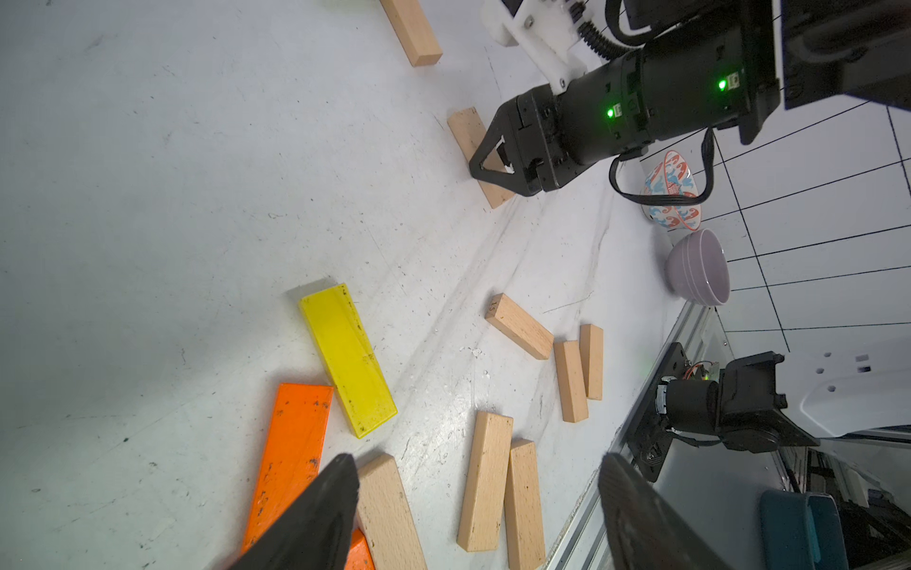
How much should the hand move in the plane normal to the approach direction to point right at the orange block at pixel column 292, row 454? 9.9 centimeters left, 6.9 centimeters down
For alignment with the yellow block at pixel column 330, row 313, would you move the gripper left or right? left
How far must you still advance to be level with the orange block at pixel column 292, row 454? 5.6 centimeters
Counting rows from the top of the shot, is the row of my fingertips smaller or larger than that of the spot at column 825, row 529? smaller
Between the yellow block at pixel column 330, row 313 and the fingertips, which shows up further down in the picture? the fingertips
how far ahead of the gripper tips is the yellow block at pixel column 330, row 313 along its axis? 10.9 centimeters
